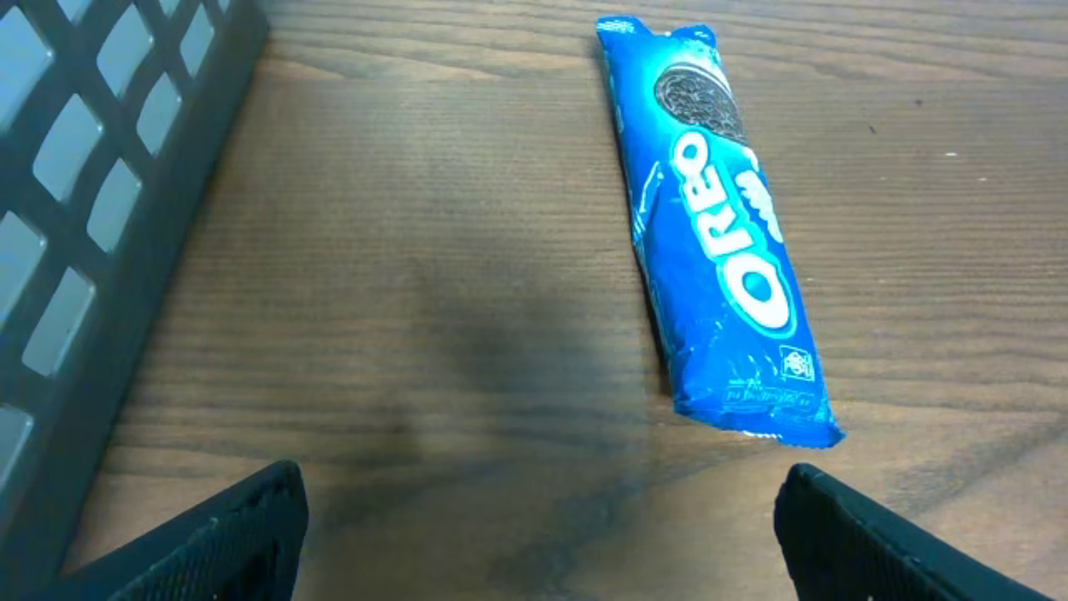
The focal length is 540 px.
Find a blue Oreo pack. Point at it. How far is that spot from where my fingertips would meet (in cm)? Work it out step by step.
Where the fingertips would meet: pixel (532, 493), depth: about 9.5 cm
Blue Oreo pack: pixel (736, 334), depth: about 17.4 cm
Forward = object depth - fingertip depth = 17.4 - 9.5 = 7.9 cm
Right of the fingertips: about 6.5 cm
Down from the fingertips: about -2.3 cm
Distance = sqrt(forward^2 + right^2 + down^2) = sqrt(7.9^2 + 6.5^2 + (-2.3)^2) = 10.5 cm
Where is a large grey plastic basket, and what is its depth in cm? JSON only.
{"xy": [124, 69], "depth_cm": 14.6}
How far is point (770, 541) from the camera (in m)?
0.17
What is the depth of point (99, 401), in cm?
15.6
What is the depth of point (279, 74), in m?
0.25
